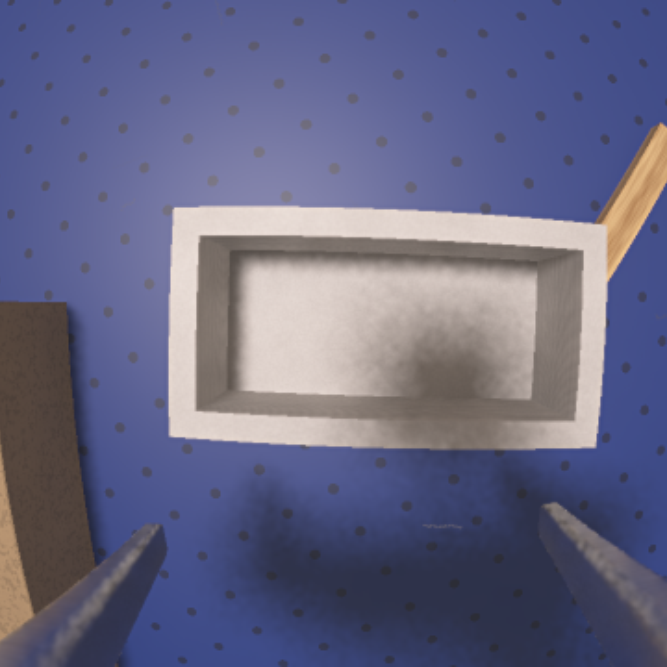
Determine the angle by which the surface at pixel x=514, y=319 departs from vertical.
90 degrees.
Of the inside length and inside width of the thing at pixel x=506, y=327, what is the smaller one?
1.8 inches.
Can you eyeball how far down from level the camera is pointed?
87 degrees.
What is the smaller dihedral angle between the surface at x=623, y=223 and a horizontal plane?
0 degrees.
